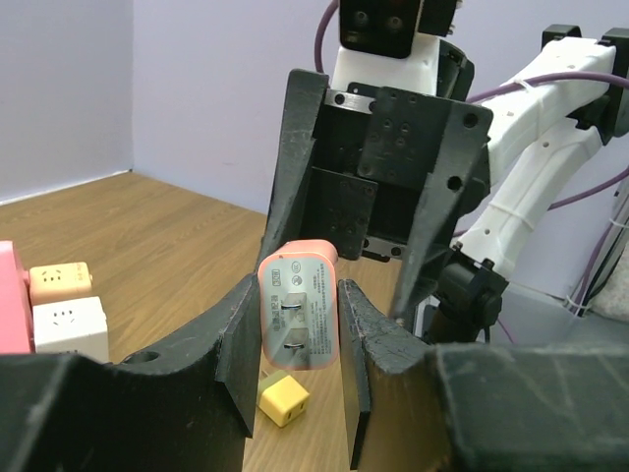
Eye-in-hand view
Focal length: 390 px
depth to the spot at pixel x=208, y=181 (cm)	91
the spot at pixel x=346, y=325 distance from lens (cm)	11
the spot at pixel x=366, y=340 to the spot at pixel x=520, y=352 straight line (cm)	5
